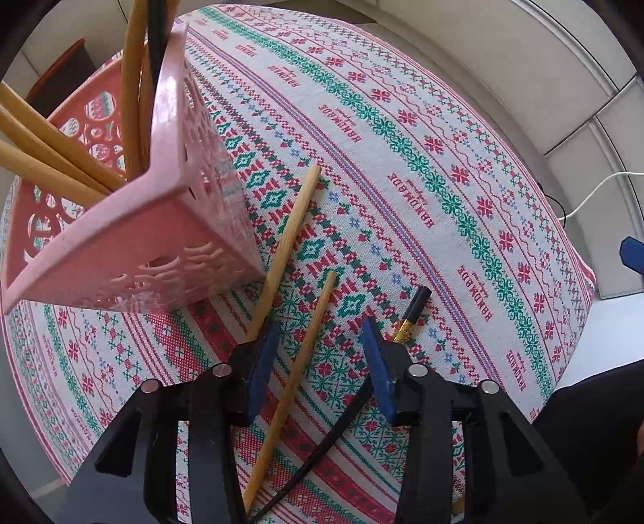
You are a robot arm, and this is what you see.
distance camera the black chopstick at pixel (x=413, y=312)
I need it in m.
Approx. 0.122 m.
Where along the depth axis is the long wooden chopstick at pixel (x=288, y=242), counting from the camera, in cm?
Approx. 12.4 cm.
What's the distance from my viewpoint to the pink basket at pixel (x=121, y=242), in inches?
Approx. 1.4 in.
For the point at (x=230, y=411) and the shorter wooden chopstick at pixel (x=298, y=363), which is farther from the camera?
The shorter wooden chopstick at pixel (x=298, y=363).
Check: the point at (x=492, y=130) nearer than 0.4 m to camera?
Yes.
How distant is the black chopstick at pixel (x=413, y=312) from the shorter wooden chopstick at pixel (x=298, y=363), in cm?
Approx. 6.4 cm.
